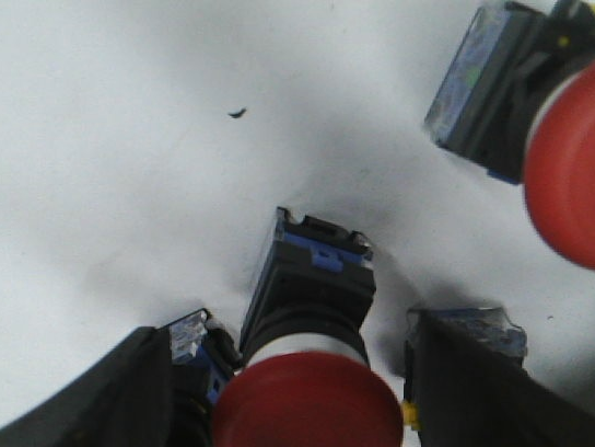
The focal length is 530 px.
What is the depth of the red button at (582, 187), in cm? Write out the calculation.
Real span ≈ 3.1 cm
Edges: (582, 72), (582, 264)
Span in pixels = 264 − 72 = 192 px
Depth = focal length × real span / span in pixels = 530 × 3.1 / 192 = 8.6 cm
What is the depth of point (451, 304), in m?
0.182
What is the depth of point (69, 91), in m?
0.152
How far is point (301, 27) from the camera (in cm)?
14.5
